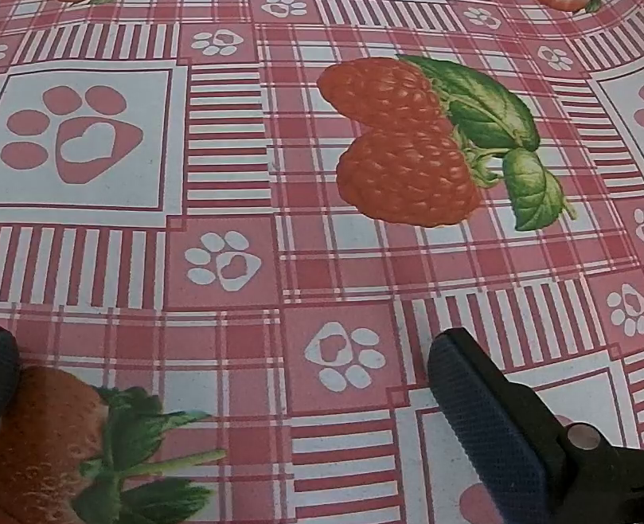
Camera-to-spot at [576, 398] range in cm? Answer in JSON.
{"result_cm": 12.3}
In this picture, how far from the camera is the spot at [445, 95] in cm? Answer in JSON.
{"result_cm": 17.3}
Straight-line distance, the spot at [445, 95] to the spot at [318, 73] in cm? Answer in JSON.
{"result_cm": 4.9}
